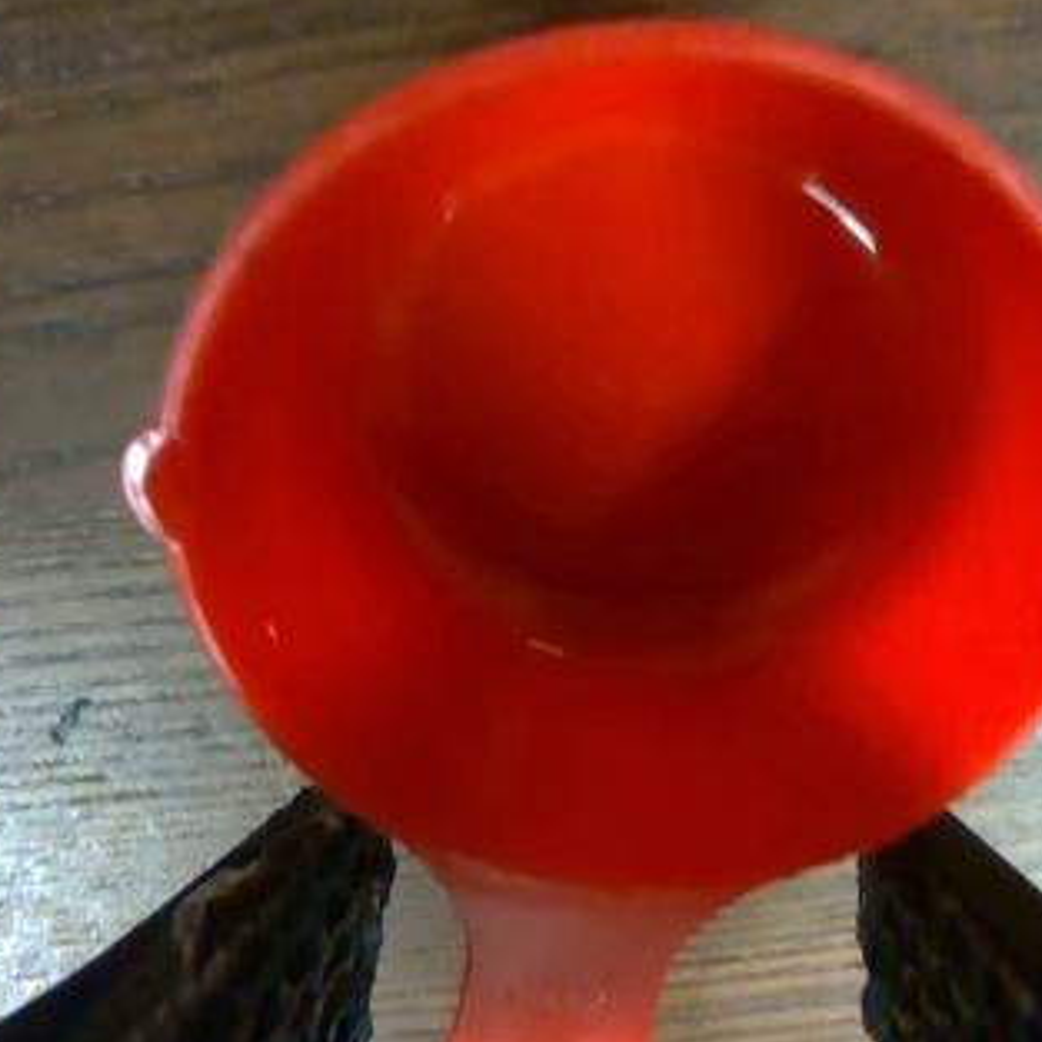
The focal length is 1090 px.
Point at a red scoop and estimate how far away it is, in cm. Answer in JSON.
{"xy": [644, 454], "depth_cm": 9.1}
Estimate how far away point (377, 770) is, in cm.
7.5
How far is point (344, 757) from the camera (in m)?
0.07
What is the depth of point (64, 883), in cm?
10.5
